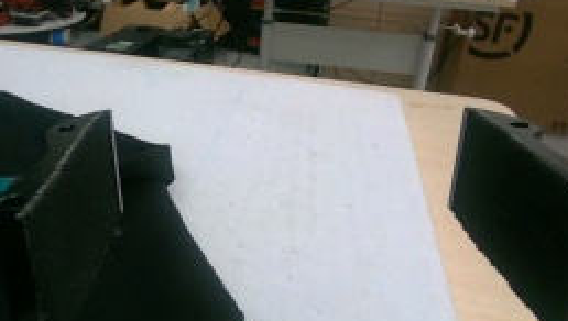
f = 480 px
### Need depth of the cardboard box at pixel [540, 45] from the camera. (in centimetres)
204.0 cm

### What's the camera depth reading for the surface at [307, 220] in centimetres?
23.5 cm

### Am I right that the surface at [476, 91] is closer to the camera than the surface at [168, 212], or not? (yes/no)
no

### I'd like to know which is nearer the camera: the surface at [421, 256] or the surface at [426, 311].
the surface at [426, 311]

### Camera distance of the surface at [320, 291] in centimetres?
19.2 cm

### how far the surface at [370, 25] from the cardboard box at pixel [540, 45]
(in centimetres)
69.6 cm

